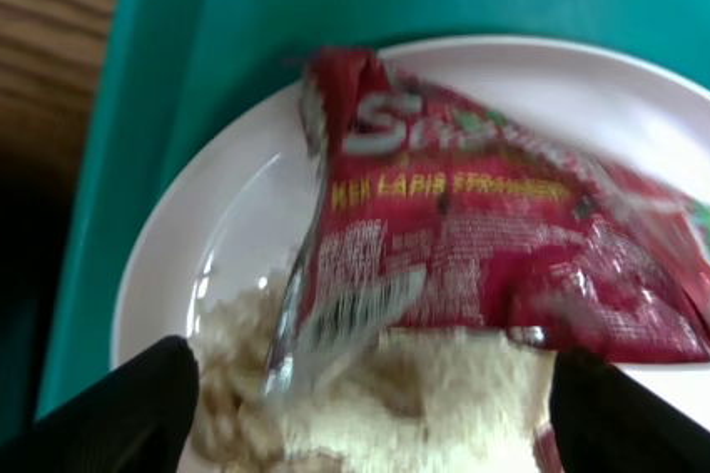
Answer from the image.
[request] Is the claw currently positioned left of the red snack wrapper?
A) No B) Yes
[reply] B
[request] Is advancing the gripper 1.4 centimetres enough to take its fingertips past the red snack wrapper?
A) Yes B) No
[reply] B
